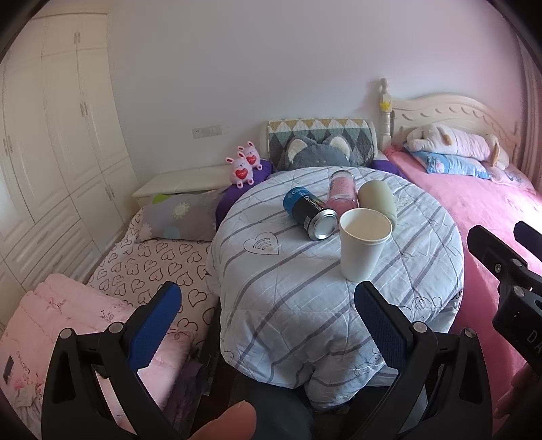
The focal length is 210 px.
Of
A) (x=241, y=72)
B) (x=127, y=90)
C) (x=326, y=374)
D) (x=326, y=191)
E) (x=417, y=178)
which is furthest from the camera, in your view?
(x=127, y=90)

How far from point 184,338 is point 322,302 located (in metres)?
0.533

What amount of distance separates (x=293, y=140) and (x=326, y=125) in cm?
24.5

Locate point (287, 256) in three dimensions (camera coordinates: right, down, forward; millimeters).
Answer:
(35, 57, 346)

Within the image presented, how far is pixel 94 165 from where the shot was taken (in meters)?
1.290

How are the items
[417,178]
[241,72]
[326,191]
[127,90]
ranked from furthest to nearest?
1. [127,90]
2. [241,72]
3. [417,178]
4. [326,191]

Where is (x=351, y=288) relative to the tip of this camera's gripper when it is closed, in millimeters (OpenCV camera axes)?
(124, 60, 144)

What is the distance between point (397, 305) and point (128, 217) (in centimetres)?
215.5

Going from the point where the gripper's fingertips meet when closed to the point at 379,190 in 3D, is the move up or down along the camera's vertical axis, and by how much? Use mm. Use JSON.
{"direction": "up", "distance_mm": 99}

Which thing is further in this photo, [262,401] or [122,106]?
[122,106]

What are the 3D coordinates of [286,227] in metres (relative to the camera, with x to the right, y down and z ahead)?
(0.040, 0.010, 0.413)

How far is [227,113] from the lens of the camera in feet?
4.449

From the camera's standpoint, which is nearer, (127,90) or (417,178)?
(417,178)

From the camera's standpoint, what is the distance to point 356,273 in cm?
27.0

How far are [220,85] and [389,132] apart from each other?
1.222m

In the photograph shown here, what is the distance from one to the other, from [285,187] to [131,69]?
1.857m

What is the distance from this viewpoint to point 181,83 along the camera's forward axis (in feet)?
4.092

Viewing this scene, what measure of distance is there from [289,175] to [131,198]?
5.950 ft

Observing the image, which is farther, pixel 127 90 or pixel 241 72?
pixel 127 90

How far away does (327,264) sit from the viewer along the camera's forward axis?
1.048 feet

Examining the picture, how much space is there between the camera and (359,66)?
3.207ft

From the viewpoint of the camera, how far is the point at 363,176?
1.889 ft

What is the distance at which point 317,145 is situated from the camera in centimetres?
108.8

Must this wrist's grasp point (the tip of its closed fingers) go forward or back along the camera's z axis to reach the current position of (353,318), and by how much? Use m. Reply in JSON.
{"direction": "forward", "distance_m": 0.107}

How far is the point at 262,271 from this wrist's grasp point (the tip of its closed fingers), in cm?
20.1

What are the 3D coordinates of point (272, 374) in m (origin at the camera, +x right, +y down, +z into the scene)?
(0.011, 0.281, 0.313)

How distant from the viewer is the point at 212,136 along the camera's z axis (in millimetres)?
1479
